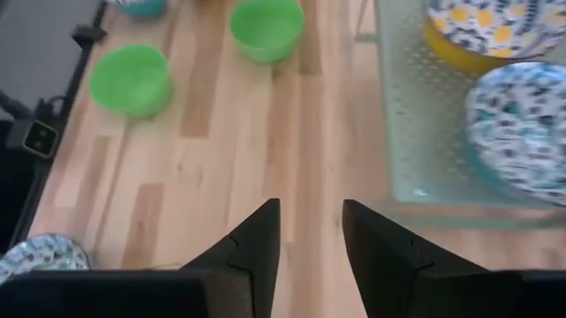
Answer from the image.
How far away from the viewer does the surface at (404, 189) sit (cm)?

24.5

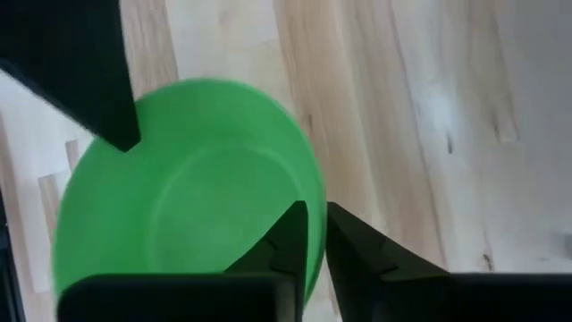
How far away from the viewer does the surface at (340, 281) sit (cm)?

8.5

